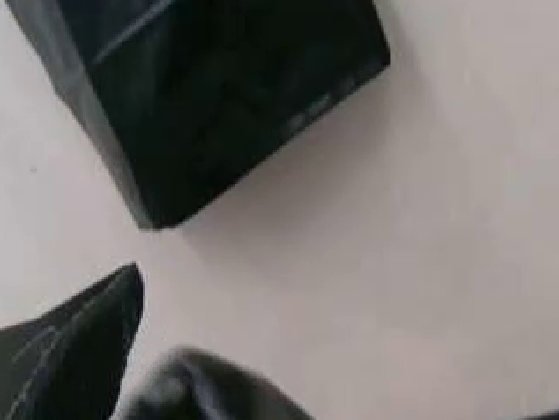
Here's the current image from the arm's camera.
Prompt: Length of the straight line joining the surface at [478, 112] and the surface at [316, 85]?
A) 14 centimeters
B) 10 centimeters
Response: A

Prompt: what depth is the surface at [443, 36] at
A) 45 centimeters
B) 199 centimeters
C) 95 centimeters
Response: A

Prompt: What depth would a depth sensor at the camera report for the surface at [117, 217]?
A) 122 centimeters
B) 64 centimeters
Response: B

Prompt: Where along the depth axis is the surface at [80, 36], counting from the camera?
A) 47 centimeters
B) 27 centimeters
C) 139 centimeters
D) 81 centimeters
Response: A

